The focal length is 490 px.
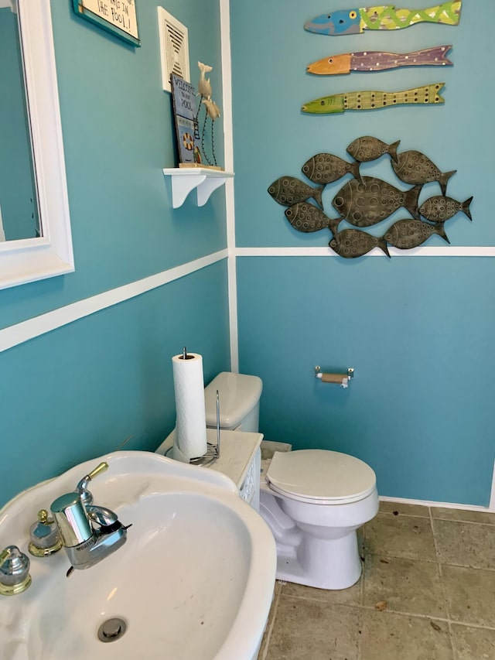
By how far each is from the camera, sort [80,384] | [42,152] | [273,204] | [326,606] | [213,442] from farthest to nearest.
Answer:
[273,204] → [326,606] → [213,442] → [80,384] → [42,152]

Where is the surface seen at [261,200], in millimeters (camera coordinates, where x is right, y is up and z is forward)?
(64, 580, 2213)

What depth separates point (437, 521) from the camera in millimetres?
2252

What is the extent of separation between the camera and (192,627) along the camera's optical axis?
2.79 ft

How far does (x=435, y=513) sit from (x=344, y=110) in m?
1.85

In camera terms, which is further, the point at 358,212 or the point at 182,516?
the point at 358,212

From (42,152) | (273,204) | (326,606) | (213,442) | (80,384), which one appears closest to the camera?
(42,152)

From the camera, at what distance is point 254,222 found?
2.24 m

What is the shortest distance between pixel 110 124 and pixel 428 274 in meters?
1.47

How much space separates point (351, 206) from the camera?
2115mm

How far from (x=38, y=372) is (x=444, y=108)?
1.83 metres

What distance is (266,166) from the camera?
2.17 metres

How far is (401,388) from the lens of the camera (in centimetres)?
225

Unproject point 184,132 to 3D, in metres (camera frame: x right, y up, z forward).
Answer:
(-0.20, 0.63, 1.56)

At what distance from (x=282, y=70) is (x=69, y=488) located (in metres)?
1.83

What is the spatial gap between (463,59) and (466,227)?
646 mm

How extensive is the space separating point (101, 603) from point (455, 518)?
73.0 inches

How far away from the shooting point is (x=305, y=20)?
2.00m

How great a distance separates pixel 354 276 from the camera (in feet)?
7.19

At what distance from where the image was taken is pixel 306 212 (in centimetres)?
216

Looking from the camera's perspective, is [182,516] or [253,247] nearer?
[182,516]

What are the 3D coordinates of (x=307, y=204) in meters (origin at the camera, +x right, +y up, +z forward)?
(0.26, 0.55, 2.15)
